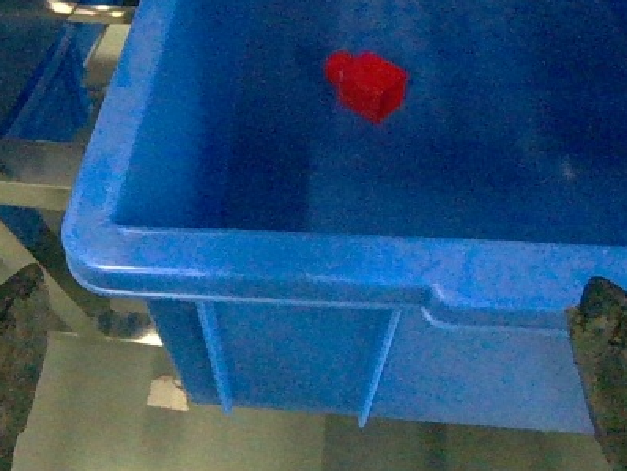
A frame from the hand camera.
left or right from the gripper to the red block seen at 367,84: right
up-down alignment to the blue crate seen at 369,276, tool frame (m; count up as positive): -0.056
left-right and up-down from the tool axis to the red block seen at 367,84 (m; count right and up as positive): 0.066, -0.116
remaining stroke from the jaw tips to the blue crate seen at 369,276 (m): 0.066
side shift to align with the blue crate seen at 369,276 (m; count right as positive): 0.024
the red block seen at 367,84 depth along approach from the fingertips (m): 0.337
